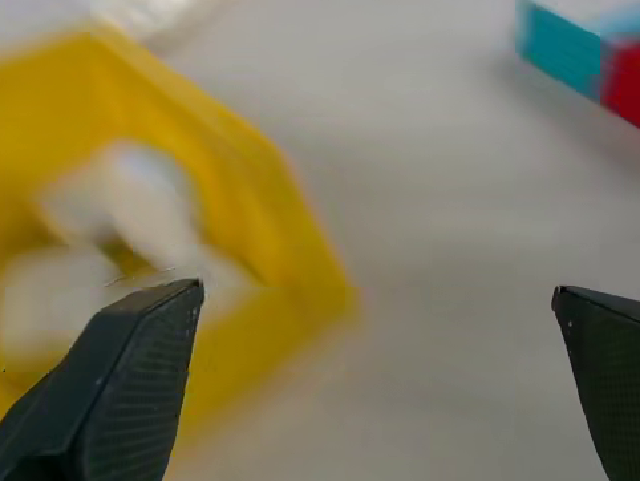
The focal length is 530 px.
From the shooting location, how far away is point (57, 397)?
6.1 cm

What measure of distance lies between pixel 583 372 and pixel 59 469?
8.1 cm

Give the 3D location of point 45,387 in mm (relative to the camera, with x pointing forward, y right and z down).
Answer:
(63, -33, 18)

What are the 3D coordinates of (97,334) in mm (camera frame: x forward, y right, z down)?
(71, -30, 13)

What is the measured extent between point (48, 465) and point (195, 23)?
17.42 inches

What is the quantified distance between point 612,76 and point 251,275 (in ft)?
0.796

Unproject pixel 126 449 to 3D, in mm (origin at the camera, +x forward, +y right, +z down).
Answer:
(66, -24, 27)

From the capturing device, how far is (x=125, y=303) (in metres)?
0.083

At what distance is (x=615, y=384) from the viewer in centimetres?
7.6

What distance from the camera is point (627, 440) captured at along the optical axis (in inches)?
2.86

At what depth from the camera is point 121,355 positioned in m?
0.066

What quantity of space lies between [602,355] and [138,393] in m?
0.071

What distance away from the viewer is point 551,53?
33.5 cm

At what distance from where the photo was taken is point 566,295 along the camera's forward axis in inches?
3.81

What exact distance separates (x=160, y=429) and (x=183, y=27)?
1.361 feet

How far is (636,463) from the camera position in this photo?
70 mm

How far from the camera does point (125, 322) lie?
0.073m
